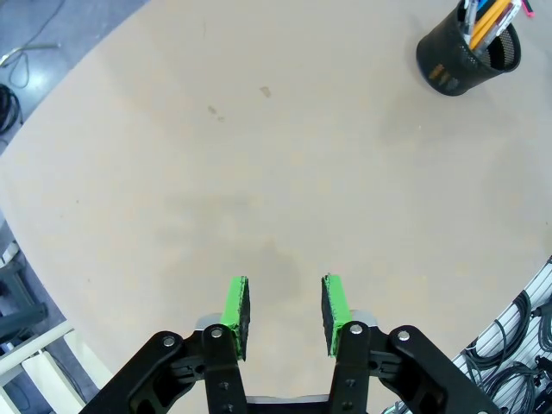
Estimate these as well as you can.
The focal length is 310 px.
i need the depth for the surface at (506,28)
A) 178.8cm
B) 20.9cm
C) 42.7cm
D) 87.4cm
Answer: B
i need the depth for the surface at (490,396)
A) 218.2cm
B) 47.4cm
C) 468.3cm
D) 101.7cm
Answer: B
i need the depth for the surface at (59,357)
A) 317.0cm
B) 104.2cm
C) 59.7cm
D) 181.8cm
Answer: B
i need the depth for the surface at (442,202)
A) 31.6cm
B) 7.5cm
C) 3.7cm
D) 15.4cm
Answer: A
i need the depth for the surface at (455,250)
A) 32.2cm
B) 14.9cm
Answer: A
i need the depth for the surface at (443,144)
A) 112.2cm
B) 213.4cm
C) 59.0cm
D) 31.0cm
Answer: D
